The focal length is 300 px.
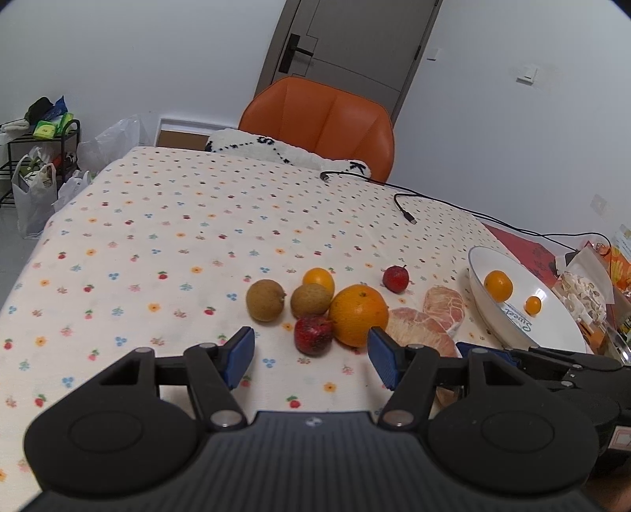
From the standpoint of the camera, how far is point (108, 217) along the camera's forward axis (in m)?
0.221

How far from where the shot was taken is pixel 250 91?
1.391 metres

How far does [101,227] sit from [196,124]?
4.858 ft

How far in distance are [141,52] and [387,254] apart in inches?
64.87

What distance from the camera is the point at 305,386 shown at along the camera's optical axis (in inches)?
6.34

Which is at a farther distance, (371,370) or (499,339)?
(499,339)

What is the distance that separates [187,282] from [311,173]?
34.3 centimetres

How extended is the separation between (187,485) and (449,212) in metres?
0.643

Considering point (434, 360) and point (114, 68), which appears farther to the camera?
point (114, 68)

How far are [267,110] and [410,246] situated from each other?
674 mm

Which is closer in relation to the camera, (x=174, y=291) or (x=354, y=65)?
(x=174, y=291)

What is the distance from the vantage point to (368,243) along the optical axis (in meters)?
0.335

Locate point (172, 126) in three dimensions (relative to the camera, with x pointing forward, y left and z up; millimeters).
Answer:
(1343, 775, 748)

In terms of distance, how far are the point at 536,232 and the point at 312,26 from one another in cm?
148.4

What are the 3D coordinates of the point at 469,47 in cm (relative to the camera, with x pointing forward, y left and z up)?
(107.9, -82.6, 115.3)

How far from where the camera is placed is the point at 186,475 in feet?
0.129

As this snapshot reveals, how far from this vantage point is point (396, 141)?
1684mm

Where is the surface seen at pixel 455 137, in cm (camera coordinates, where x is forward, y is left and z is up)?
(124.2, -70.3, 62.6)

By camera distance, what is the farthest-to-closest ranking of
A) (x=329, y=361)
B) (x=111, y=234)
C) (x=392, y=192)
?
1. (x=392, y=192)
2. (x=111, y=234)
3. (x=329, y=361)

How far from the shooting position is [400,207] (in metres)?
0.464

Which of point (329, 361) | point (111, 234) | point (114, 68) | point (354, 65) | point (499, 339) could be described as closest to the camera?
point (329, 361)

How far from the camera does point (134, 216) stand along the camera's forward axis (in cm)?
23.6

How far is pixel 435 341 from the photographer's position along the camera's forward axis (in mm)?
188
